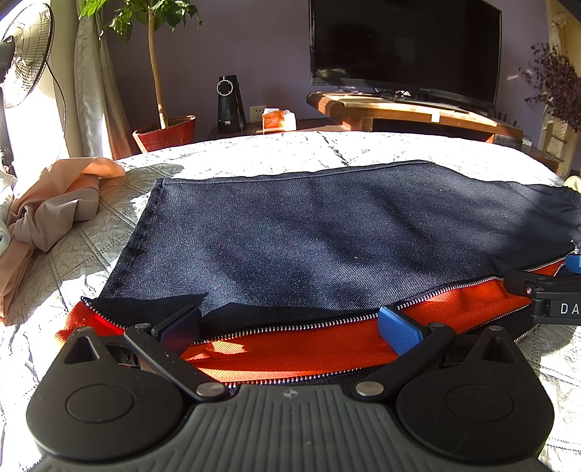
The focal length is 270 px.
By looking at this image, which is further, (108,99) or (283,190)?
(108,99)

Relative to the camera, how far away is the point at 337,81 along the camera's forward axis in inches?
36.11

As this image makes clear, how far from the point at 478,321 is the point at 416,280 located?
0.050 meters

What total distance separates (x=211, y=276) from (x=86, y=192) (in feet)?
0.810

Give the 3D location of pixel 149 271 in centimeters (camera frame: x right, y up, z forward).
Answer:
(-10.6, -1.9, 18.5)

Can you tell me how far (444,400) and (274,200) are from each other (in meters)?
0.233

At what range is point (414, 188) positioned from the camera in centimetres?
27.6

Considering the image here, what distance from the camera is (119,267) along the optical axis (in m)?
0.183

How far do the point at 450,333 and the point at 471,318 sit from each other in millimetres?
64

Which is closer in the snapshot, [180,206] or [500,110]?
[180,206]

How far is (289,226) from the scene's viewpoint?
8.93 inches

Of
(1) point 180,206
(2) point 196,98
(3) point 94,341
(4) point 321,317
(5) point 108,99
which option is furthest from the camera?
(2) point 196,98

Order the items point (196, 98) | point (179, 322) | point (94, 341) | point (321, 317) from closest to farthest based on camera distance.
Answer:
point (94, 341)
point (179, 322)
point (321, 317)
point (196, 98)

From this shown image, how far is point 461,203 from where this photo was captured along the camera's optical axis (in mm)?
254

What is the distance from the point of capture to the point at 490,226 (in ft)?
0.723

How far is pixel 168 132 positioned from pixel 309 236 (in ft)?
2.797

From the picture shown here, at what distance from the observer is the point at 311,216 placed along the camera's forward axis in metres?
0.238

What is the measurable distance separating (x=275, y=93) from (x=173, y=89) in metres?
0.496

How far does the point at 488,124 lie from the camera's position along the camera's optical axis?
915 millimetres

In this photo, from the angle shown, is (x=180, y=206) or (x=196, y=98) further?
(x=196, y=98)

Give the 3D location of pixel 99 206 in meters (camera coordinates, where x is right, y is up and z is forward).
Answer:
(-0.254, 0.054, 0.294)

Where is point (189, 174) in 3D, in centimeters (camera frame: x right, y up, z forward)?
(-13.9, 10.0, 34.8)

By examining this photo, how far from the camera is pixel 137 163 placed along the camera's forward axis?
0.413 m
